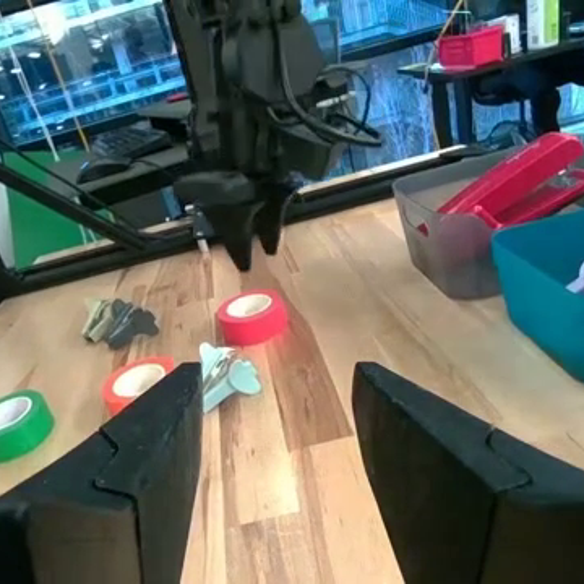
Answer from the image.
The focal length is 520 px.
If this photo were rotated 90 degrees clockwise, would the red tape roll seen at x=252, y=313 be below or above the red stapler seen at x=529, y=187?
above
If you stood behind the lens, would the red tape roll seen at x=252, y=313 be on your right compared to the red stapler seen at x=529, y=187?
no
